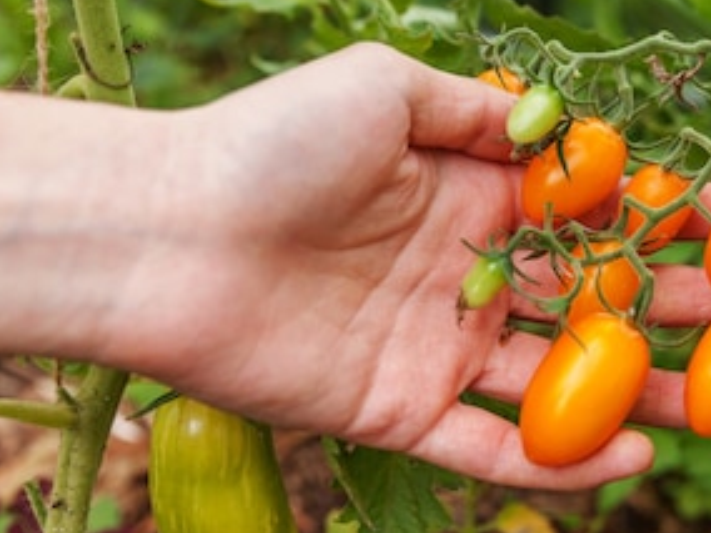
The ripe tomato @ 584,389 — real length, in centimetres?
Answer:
4.6 centimetres.
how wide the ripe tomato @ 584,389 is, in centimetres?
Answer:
2.8 centimetres.
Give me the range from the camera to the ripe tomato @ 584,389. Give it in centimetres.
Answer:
51.1 centimetres.
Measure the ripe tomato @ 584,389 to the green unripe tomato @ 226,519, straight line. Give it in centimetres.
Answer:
11.2 centimetres.
